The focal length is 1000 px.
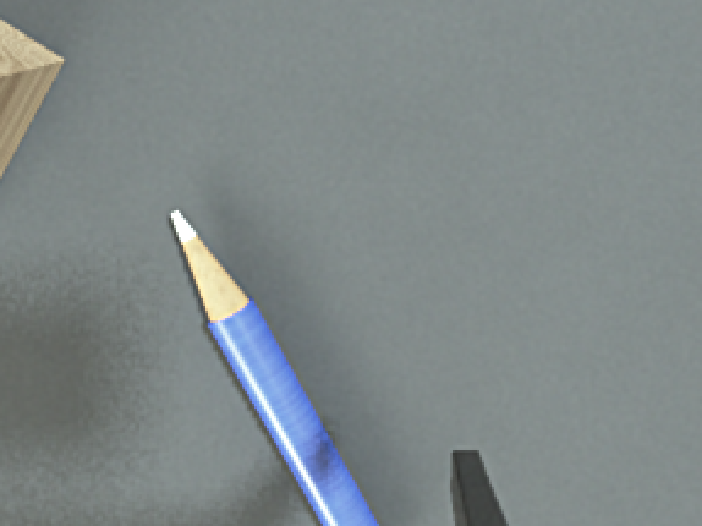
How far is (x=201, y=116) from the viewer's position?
207mm

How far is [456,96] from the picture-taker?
20.3 centimetres

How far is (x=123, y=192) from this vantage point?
213 millimetres

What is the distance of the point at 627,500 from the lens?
22.7 cm

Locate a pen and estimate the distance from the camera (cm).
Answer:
(287, 414), 21.4 cm

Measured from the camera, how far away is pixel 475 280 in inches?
8.42

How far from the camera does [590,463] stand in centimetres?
22.5

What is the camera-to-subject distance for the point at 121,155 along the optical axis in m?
0.210
